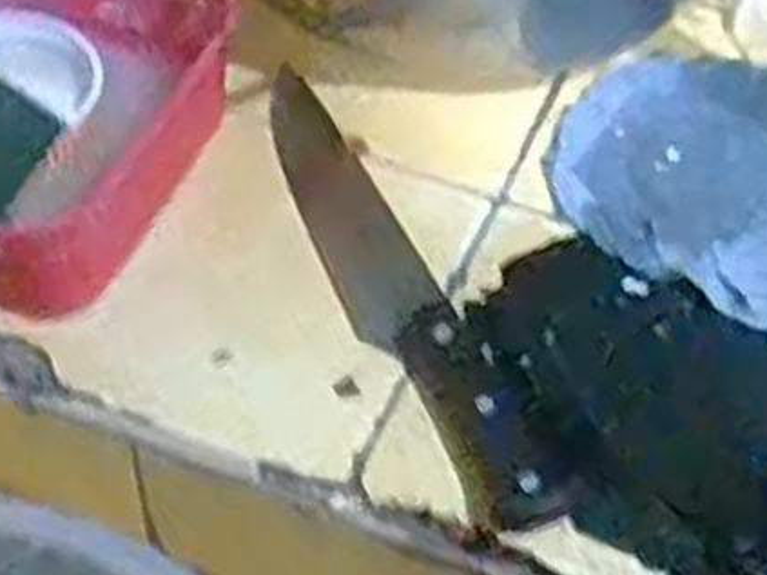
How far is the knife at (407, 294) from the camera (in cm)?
66.2
